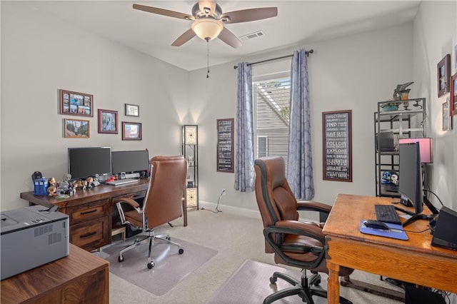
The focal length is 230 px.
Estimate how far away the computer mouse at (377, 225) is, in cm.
132.5
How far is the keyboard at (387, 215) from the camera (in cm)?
156.9
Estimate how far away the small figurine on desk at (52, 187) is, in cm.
244.6
